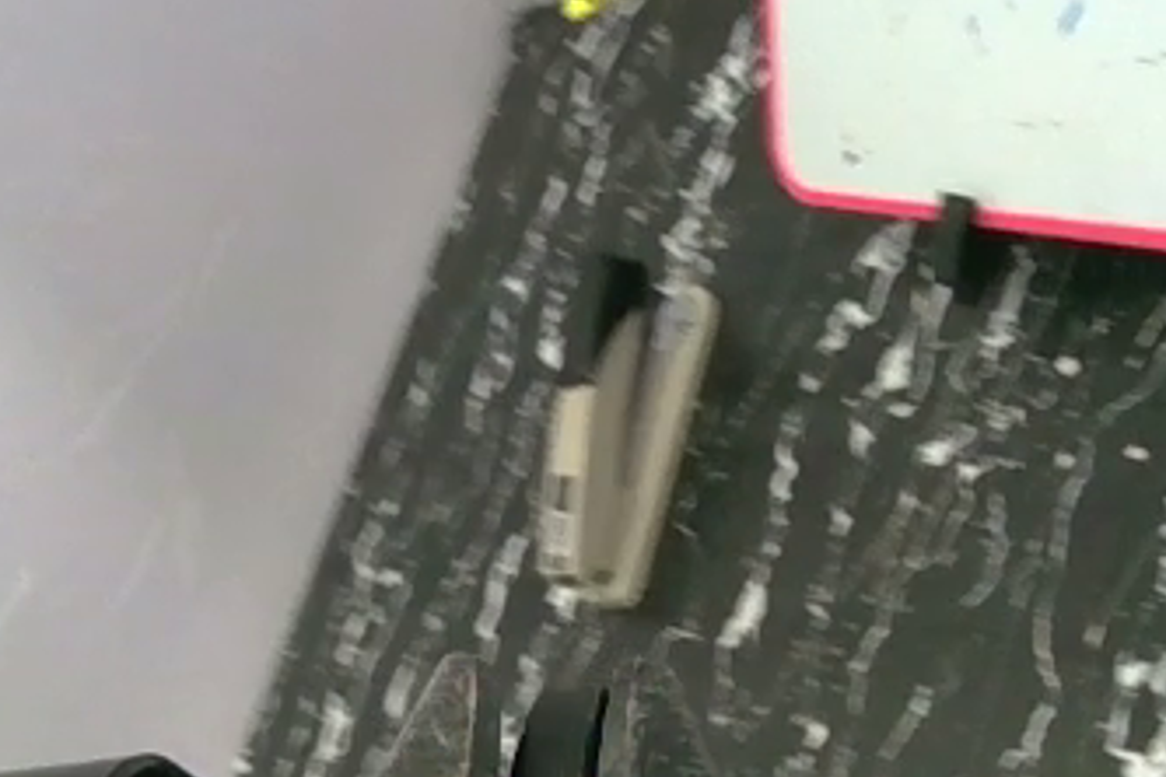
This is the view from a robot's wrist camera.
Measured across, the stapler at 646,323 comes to 2 inches.
